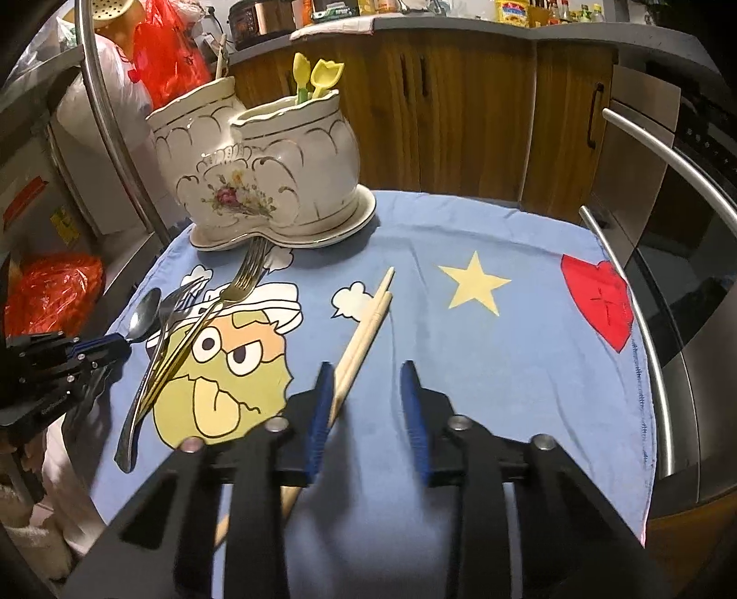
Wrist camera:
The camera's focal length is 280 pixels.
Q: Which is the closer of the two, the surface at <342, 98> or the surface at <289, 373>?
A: the surface at <289, 373>
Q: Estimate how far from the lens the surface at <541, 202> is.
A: 72.9 centimetres
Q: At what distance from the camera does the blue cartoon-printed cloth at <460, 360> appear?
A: 15.1 centimetres
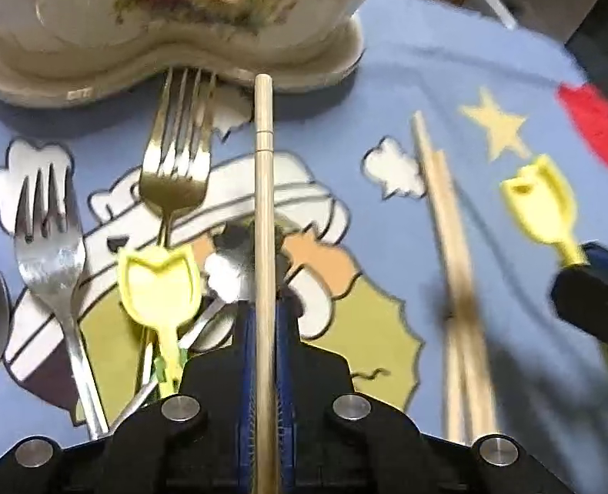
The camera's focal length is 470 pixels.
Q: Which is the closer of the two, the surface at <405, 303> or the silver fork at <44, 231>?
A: the silver fork at <44, 231>
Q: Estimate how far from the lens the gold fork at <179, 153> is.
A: 18.1 centimetres
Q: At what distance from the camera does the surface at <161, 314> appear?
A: 13.6 centimetres
